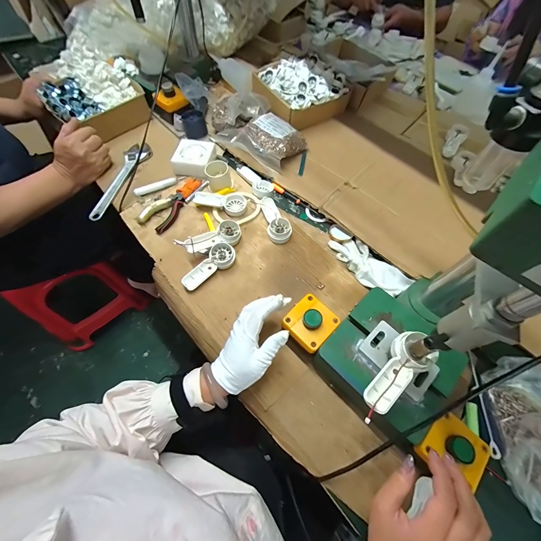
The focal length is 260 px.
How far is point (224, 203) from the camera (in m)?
0.560
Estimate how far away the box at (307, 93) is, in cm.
69.7
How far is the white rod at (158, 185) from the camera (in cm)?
58.5
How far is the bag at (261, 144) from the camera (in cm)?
63.2
